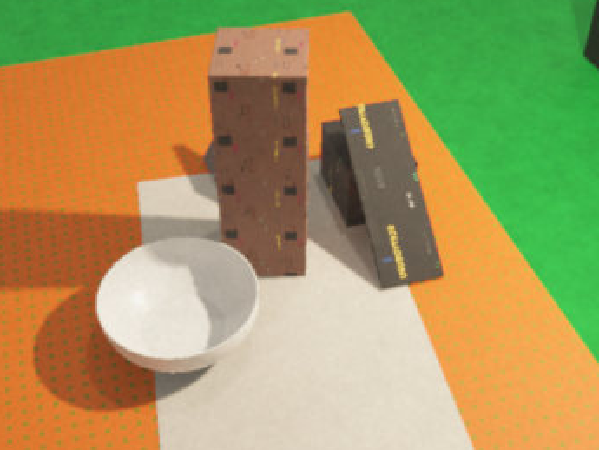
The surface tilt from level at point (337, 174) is 89 degrees.
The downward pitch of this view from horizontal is 43 degrees.
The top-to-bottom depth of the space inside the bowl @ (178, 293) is 46 mm.
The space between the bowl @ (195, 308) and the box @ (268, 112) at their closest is 7 mm.
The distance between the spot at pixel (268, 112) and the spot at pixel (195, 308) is 213 mm.
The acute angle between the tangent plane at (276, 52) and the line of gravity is 90 degrees.
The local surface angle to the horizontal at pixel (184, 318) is 0 degrees.
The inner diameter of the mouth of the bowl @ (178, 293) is 141 mm.
